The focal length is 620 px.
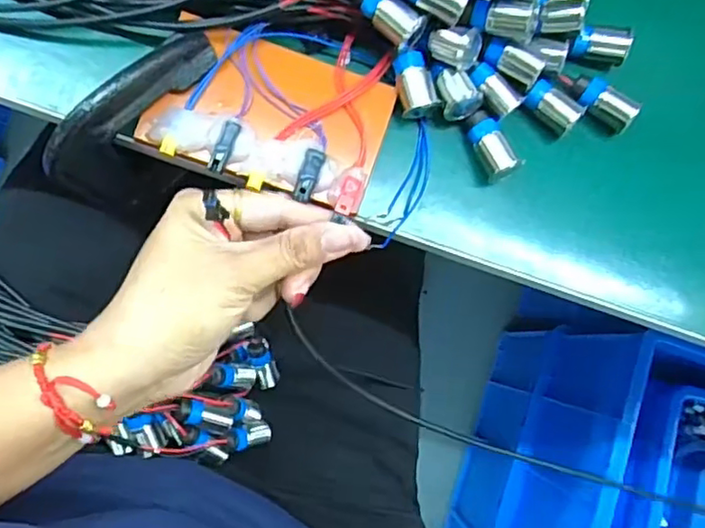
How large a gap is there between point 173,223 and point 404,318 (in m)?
0.27

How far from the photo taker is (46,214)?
42.6 centimetres

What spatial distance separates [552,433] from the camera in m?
0.78

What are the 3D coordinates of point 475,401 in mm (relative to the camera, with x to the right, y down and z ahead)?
(210, 234, 1064)

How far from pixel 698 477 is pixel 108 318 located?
2.082 ft

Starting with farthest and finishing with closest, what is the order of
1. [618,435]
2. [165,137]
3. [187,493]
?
[618,435], [187,493], [165,137]

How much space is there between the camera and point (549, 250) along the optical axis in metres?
0.33

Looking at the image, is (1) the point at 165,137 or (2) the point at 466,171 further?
(2) the point at 466,171

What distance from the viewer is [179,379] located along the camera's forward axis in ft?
0.99

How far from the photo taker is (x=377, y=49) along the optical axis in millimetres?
329

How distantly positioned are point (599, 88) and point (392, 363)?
10.83 inches

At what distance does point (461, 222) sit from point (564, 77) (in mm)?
97

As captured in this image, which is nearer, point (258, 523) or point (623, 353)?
point (258, 523)

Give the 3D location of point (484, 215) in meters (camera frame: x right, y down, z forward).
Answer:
(0.070, -0.026, 0.333)

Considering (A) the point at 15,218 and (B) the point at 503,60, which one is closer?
(B) the point at 503,60

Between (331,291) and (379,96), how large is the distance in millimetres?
225

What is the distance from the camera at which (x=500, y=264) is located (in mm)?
328

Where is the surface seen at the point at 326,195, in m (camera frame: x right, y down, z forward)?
(-0.013, -0.035, 0.315)

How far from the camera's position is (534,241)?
33.2cm

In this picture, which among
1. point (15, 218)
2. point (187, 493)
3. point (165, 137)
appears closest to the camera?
point (165, 137)

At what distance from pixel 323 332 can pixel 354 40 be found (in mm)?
251

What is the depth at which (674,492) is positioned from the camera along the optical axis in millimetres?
660

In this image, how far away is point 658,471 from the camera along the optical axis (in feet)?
2.16
